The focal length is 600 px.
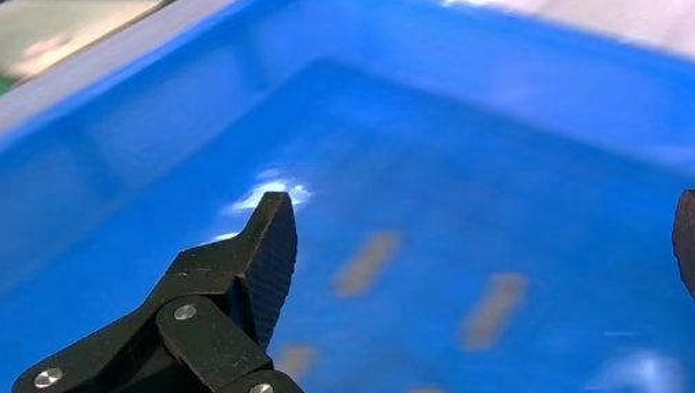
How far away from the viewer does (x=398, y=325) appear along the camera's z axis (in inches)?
11.91

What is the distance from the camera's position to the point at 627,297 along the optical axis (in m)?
0.28

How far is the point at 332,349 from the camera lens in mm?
302

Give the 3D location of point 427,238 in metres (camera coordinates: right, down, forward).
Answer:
(0.046, 0.024, 0.339)

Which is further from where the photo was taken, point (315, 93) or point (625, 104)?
point (315, 93)

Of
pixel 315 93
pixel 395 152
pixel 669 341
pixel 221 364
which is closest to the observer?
pixel 221 364

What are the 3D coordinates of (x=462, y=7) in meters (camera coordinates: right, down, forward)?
(0.076, -0.125, 0.383)

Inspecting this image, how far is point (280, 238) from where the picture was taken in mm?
149

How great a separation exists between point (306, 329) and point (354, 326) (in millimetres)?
25

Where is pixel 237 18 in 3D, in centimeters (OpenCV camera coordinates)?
(-7.9, -13.2, 45.2)

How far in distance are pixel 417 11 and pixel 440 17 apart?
0.065ft

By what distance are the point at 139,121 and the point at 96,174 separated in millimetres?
44

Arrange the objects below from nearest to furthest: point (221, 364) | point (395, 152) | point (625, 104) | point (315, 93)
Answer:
point (221, 364) < point (625, 104) < point (395, 152) < point (315, 93)

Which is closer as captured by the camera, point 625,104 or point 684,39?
point 625,104

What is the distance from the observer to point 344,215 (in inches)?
14.42

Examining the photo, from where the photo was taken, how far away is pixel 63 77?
0.49 m

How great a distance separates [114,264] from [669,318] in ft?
1.02

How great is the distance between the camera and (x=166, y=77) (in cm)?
43.4

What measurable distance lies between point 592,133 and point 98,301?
12.25 inches

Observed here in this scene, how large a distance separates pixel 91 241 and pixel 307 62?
20.4 centimetres

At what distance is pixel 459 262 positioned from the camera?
1.055ft

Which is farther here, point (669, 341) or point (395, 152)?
point (395, 152)

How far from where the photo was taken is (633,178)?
13.09 inches
